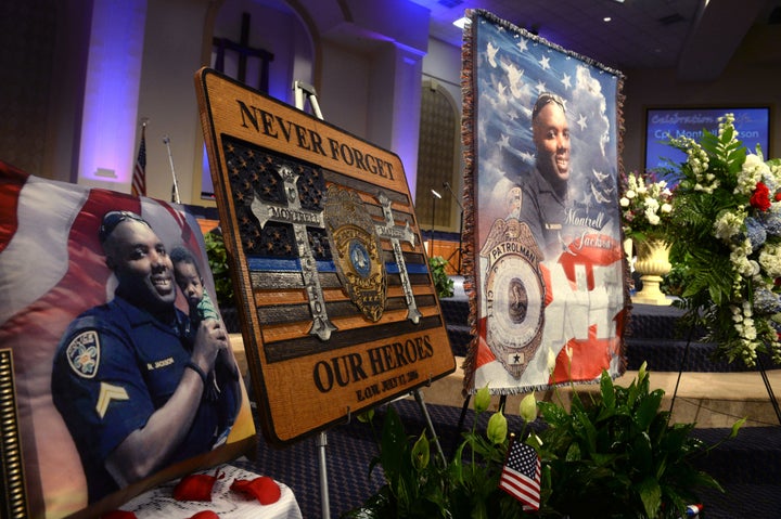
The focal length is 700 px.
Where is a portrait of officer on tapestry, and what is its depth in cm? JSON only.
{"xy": [542, 209], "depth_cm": 260.8}
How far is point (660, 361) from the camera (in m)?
4.034
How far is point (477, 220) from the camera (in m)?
2.402
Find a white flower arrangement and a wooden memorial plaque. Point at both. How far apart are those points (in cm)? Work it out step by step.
White flower arrangement: pixel (645, 206), depth ≈ 439.7 cm
Wooden memorial plaque: pixel (319, 263), depth ≈ 197.7 cm
Difference in the image plane ≈ 182.6 cm
Depth difference = 439.7 - 197.7 = 242.0 cm
Total distance = √(difference in the image plane² + depth difference²) = √(182.6² + 242.0²) = 303.2 cm
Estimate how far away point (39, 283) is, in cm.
158.6
